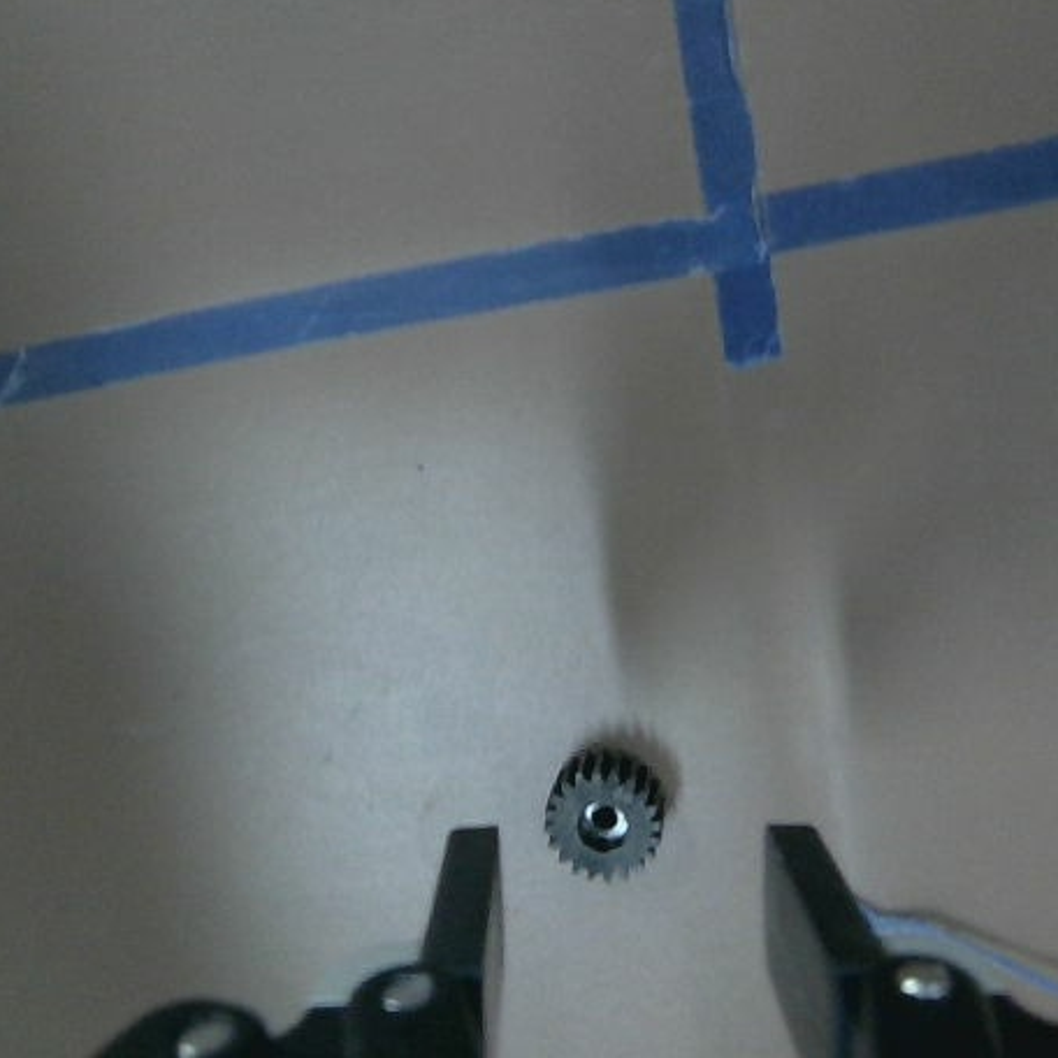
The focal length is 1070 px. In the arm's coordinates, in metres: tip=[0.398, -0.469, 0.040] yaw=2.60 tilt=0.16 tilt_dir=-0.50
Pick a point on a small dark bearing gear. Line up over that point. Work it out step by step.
Small dark bearing gear: at (606, 803)
Where the gripper would land: (650, 803)
Error right in the picture: about -0.008 m
Error up in the picture: about 0.000 m
Picture right, in the arm's axes = (cos(yaw), sin(yaw)) = (cos(2.60), sin(2.60)) = (-0.857, 0.516)
Picture up, in the arm's axes = (-sin(yaw), cos(yaw)) = (-0.516, -0.857)
Move = error right * picture right + error up * picture up = -0.008 * (-0.857, 0.516) + 0.000 * (-0.516, -0.857) = (0.007, -0.004) m
Target = tip + move = (0.398, -0.469) + (0.007, -0.004) = (0.405, -0.473) m
Distance to move = sqrt(0.007^2 + (-0.004)^2) = 0.008 m
Lined up already (within 0.02 m)? 0.008 < 0.02, so yes
